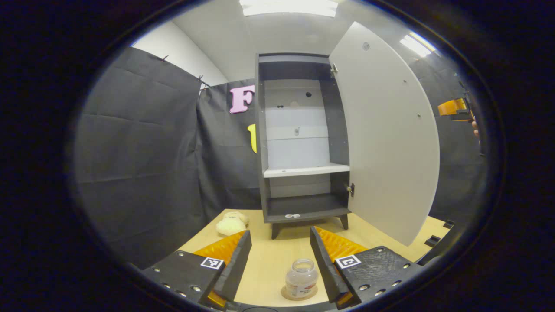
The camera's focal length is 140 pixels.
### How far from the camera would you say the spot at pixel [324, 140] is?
79.6 cm.

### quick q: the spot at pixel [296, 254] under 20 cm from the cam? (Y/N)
N.

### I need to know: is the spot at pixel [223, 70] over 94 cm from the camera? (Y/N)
Y.

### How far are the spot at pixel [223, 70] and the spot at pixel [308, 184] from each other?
312.5 cm.

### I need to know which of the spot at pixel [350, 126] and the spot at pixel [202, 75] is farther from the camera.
The spot at pixel [202, 75].

